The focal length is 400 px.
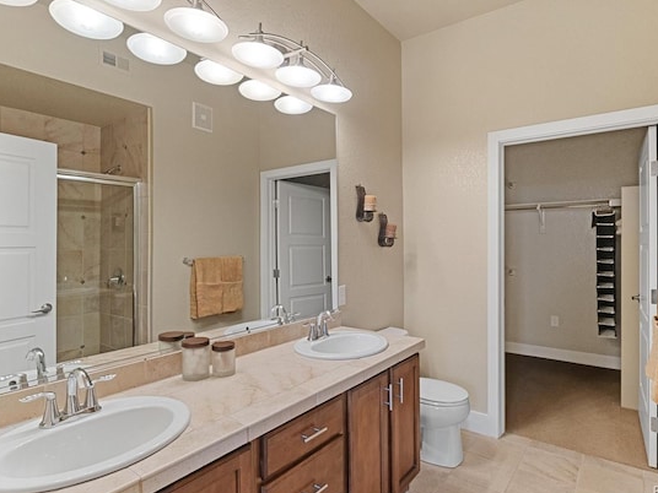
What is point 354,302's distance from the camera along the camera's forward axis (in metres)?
2.63

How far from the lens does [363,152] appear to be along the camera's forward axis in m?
2.71

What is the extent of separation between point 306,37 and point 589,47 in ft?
5.66

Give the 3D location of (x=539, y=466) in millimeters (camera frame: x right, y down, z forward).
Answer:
(1253, 1309, 2365)

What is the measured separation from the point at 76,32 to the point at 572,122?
2592mm

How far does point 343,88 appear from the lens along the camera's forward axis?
7.34 feet

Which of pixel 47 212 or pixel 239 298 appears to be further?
pixel 239 298

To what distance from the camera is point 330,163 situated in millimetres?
2435

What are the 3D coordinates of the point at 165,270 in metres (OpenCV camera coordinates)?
(-0.67, 0.10, 1.65)

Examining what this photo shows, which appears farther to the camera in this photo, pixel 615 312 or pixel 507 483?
pixel 615 312

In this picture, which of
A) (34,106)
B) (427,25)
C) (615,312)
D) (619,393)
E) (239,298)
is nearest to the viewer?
(34,106)

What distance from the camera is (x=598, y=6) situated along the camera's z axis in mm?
2355

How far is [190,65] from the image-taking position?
1.74m

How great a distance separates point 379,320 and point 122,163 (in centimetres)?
196

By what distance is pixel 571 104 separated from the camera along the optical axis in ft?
8.04

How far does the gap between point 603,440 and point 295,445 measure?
242 centimetres

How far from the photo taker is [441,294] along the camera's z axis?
2965 millimetres

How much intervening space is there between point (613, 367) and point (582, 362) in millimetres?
279

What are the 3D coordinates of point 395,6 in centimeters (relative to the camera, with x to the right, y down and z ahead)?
(46, -164, 269)

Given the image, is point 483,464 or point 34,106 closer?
point 34,106

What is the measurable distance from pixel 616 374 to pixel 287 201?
3.93 m

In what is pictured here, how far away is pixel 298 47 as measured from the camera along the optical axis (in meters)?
2.11

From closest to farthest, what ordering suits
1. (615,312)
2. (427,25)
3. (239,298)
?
(239,298)
(427,25)
(615,312)
